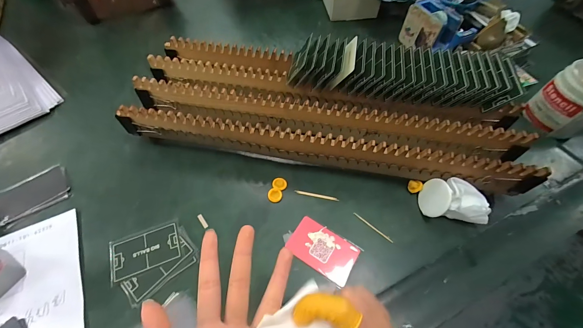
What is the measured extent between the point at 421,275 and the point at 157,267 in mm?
338

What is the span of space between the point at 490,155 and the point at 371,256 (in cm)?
22.7

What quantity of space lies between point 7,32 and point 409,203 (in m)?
0.925

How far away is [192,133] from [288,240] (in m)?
0.207

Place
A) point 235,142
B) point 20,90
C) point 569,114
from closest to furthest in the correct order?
point 235,142, point 569,114, point 20,90

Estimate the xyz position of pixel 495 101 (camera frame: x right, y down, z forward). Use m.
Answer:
(0.288, -0.088, 0.367)

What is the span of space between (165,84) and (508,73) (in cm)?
50.2

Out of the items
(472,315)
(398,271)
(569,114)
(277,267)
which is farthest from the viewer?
(472,315)

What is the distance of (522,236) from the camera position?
362 mm

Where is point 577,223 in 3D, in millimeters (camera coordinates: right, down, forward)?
(428, 89, 390)

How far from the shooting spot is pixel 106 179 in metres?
0.394

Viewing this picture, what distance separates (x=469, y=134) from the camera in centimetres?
36.0

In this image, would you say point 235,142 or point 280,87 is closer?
point 235,142

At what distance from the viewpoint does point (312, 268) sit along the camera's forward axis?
0.331 meters

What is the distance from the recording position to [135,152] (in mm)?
423

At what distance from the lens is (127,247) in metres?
0.339

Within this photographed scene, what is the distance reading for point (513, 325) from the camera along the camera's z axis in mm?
910

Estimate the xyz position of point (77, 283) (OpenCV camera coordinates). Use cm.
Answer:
(-26.0, 14.5, 31.8)

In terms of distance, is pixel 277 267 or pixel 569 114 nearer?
pixel 277 267

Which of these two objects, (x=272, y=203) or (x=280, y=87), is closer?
(x=272, y=203)

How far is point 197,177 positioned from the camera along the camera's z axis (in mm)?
397

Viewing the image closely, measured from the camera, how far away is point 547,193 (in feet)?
1.266

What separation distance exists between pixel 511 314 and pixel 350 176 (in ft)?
3.343
